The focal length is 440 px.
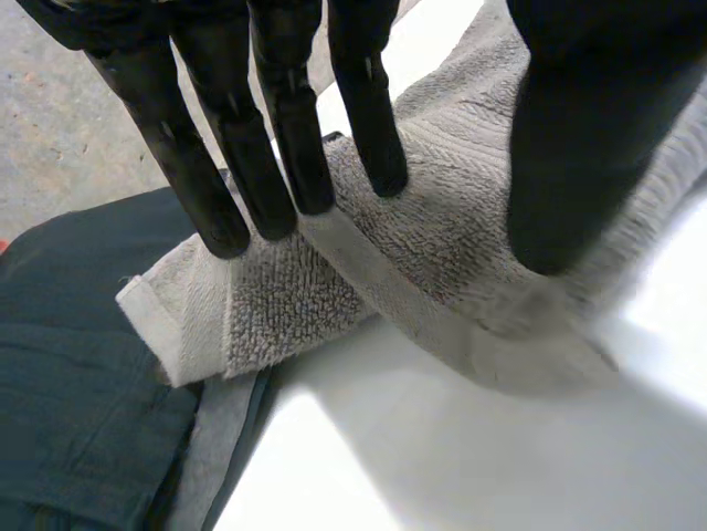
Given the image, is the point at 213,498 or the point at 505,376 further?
the point at 213,498

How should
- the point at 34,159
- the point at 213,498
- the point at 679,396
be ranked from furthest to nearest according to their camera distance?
1. the point at 34,159
2. the point at 213,498
3. the point at 679,396

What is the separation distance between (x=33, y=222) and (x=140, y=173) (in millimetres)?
142

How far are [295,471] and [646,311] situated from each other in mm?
126

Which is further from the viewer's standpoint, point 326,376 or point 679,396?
point 326,376

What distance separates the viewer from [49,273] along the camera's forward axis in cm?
25.3

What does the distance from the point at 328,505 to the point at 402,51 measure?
1.648 ft

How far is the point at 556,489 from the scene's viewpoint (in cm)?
10.5

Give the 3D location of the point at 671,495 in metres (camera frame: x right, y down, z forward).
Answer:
(0.069, 0.049, 0.094)

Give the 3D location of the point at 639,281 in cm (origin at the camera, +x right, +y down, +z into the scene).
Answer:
(9.0, 0.4, 13.6)

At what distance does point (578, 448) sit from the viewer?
0.112 m

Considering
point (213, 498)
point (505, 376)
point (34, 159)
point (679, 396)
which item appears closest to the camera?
point (679, 396)

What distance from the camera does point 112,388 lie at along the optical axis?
0.662 ft

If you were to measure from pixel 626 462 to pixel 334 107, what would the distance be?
1.653 feet

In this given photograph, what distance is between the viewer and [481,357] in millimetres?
143

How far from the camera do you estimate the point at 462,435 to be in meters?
0.129

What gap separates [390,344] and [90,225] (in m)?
0.222

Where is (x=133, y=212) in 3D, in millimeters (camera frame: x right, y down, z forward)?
(-145, -37, 283)

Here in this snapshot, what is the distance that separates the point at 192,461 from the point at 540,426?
0.140 meters

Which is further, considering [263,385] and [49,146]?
[49,146]

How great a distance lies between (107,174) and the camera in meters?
0.564

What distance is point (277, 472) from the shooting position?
6.22 inches

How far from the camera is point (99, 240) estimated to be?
0.874ft
